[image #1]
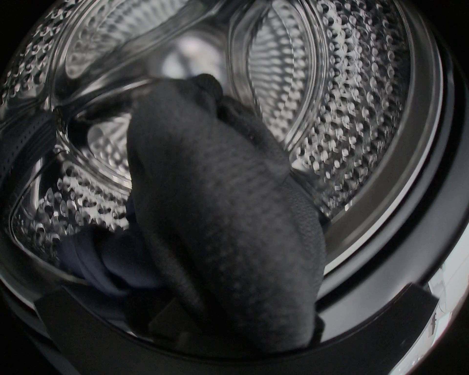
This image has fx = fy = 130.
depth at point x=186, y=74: 12 centimetres
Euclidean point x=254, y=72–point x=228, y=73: 4 centimetres
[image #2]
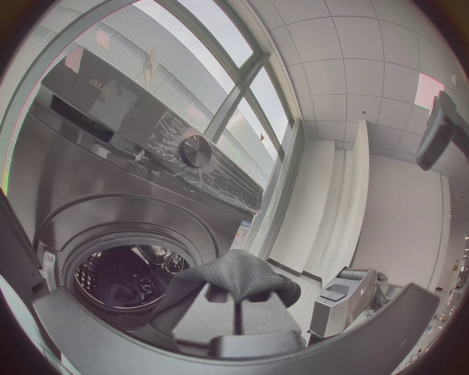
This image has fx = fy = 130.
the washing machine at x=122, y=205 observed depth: 15 centimetres
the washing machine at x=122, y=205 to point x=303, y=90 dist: 257 centimetres
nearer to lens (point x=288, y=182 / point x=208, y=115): point x=208, y=115
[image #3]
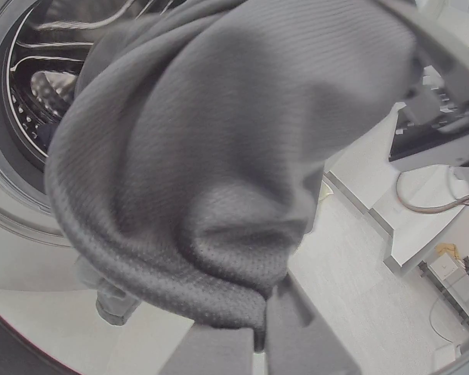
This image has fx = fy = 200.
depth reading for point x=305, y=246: 106 centimetres
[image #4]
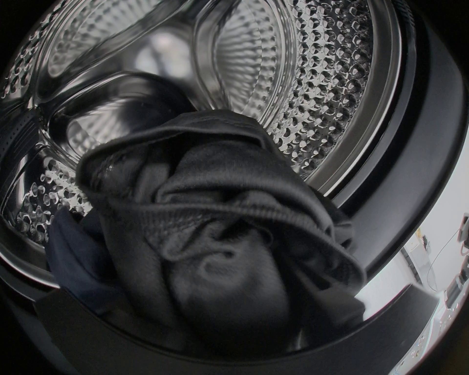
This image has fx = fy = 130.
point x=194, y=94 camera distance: 17 centimetres
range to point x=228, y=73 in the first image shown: 13 centimetres
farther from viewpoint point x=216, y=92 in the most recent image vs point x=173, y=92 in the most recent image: point x=216, y=92 in the most recent image
